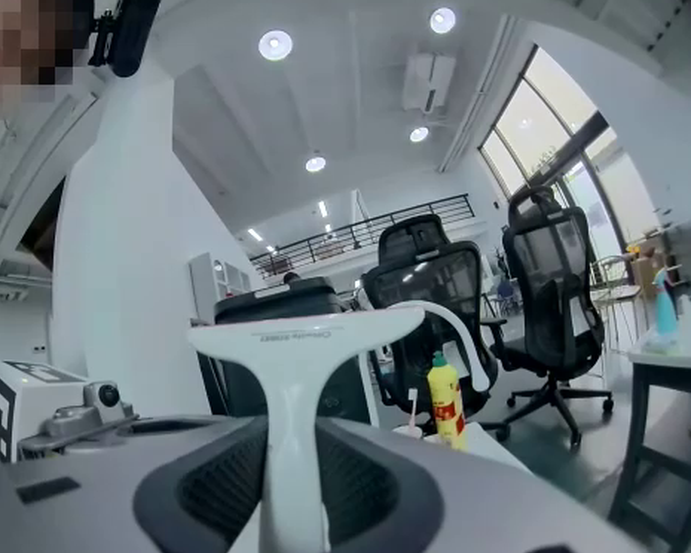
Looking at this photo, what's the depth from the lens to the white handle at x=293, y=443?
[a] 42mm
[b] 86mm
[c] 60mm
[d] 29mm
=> [b]
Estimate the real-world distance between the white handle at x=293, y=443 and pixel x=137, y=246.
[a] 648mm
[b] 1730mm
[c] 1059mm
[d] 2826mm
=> [a]
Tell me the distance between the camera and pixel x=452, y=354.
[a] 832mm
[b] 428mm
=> [a]
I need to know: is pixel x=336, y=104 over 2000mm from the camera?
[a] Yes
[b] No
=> [a]
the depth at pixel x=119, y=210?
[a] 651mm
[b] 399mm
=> [b]
